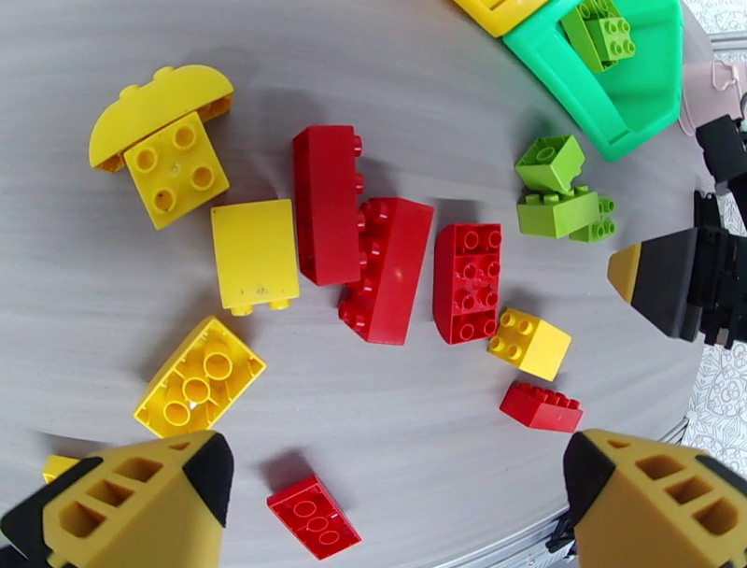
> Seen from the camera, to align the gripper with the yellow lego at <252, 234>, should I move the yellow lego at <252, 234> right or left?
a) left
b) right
b)
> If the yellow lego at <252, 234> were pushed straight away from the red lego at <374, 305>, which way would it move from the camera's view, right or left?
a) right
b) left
b)
